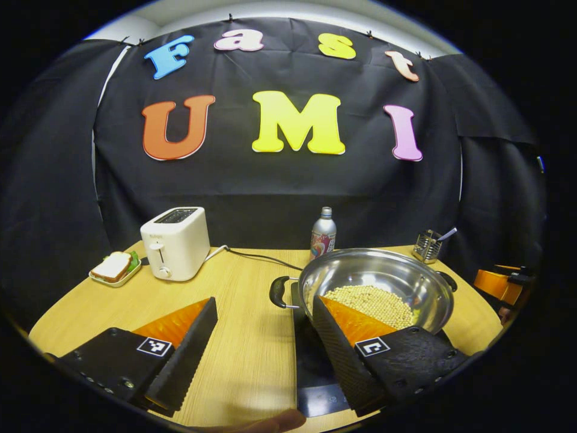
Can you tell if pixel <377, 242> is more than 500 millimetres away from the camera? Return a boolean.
true
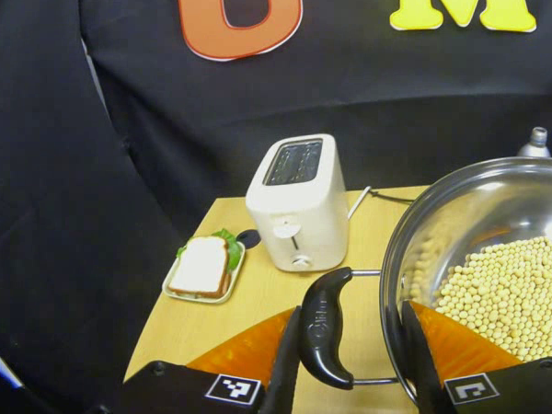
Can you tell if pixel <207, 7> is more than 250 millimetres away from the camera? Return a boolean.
true
